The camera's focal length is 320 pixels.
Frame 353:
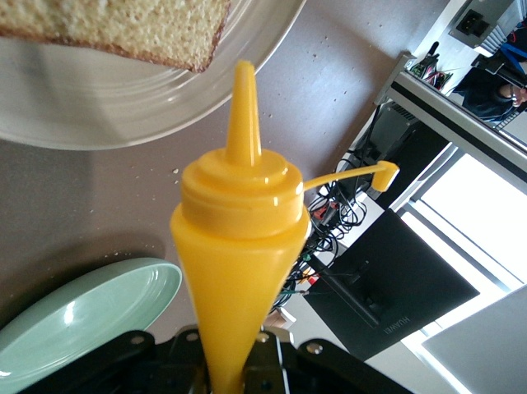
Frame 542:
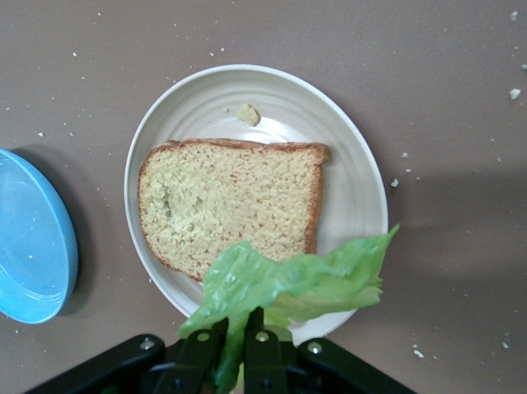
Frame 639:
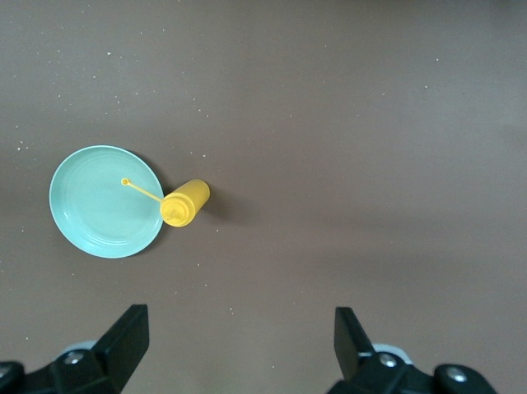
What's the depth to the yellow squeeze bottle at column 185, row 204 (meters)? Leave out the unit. 0.421
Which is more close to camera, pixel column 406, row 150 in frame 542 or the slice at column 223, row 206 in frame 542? pixel column 406, row 150 in frame 542
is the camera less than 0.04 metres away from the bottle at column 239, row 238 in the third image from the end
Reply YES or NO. NO.
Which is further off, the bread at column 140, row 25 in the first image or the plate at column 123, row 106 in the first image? plate
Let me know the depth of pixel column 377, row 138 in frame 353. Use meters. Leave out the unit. 0.624
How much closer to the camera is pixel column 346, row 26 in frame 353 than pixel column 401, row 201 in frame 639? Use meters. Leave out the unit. 0.275
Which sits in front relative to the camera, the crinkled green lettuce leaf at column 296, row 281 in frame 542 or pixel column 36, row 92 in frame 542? crinkled green lettuce leaf at column 296, row 281 in frame 542
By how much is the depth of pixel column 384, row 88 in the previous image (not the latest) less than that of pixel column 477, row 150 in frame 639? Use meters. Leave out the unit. 0.363
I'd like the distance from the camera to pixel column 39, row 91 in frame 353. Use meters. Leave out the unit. 0.133
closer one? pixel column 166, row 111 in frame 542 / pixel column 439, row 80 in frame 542 pixel column 439, row 80 in frame 542
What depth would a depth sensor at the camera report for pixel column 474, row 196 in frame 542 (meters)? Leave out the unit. 0.185
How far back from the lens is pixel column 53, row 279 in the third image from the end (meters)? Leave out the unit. 0.246
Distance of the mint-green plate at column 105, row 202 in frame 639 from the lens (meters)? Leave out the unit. 0.563
